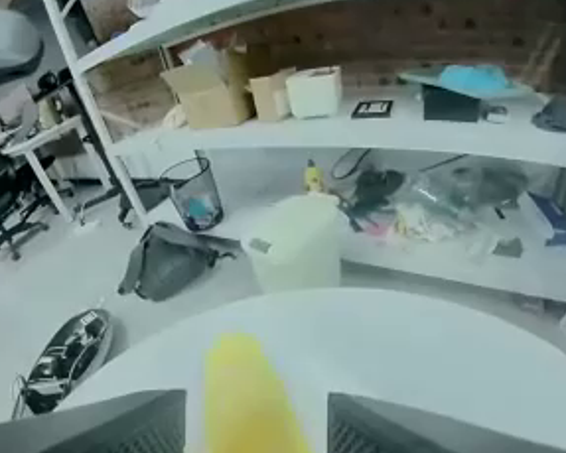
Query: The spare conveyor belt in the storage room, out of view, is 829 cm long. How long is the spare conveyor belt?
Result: The spare conveyor belt is 829 cm long.
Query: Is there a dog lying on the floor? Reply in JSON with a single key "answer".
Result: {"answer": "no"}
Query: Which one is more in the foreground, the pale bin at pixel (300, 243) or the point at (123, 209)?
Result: Should be the pale bin at pixel (300, 243).
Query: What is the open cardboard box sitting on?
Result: The open cardboard box is on the white shelf.
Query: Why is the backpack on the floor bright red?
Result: The backpack on the floor isn't red, it's dark grey.
